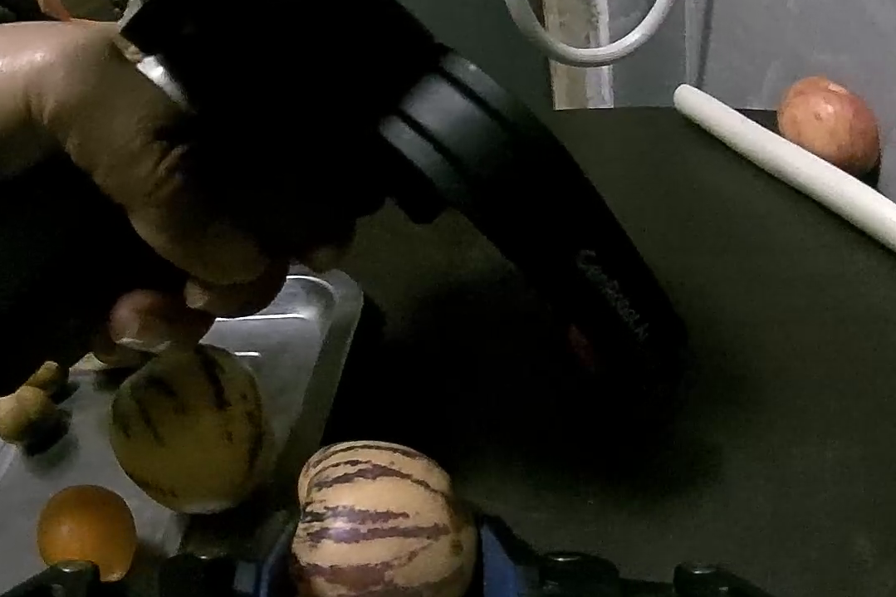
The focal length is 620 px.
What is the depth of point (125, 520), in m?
0.182
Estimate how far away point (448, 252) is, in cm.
28.9
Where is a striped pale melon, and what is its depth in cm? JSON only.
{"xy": [382, 544], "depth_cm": 11.9}
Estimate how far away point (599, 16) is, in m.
0.558
